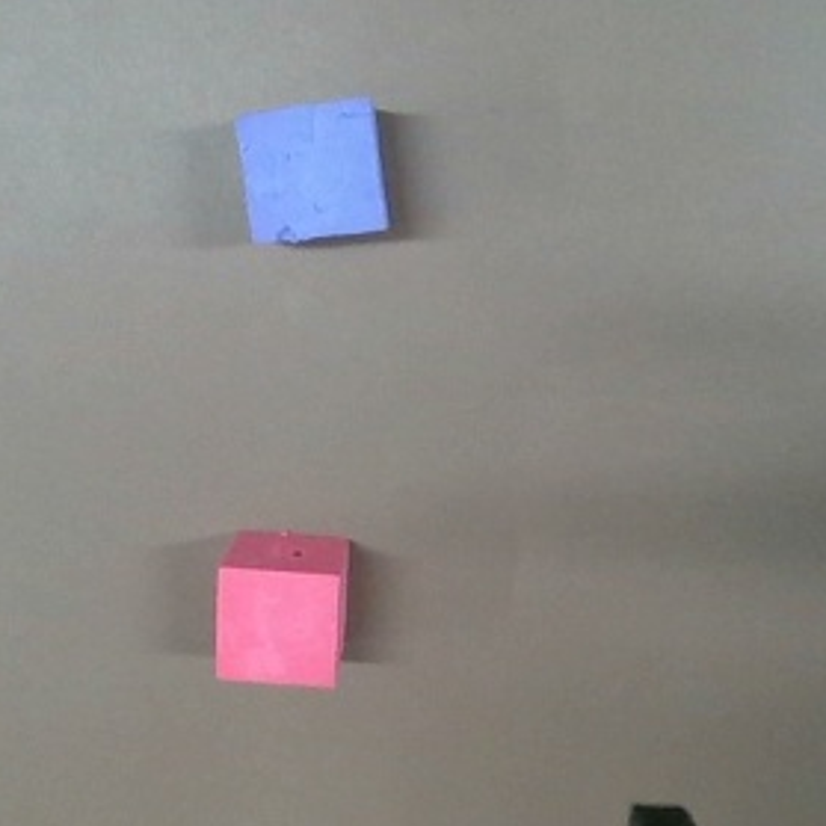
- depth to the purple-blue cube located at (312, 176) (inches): 20.3
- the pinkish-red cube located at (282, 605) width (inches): 2.5
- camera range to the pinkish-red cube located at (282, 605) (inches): 22.0
